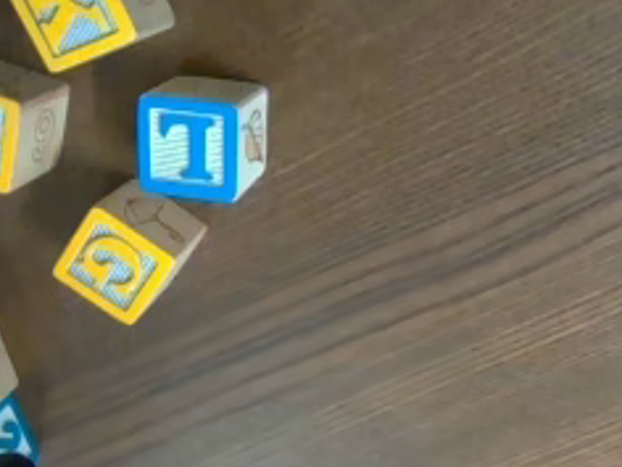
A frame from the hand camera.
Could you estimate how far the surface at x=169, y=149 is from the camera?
26.5 cm
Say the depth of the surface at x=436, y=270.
29.3 cm
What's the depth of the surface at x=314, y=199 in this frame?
29.3 cm
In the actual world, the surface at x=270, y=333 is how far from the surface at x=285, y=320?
0.8 cm
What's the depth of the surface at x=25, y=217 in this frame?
32.1 cm
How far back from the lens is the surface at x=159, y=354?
33.0 cm
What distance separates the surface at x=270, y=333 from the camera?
31.6 cm
